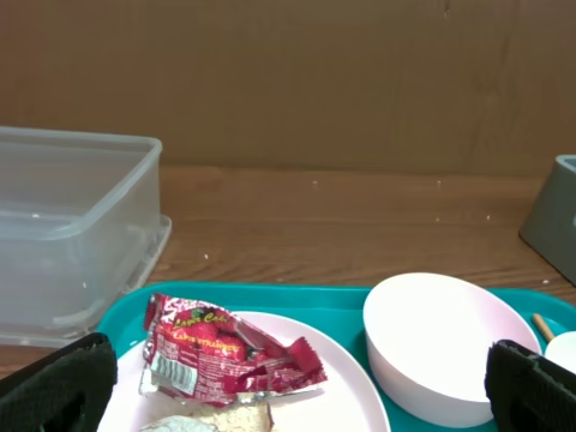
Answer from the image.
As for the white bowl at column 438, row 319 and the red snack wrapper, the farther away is the white bowl.
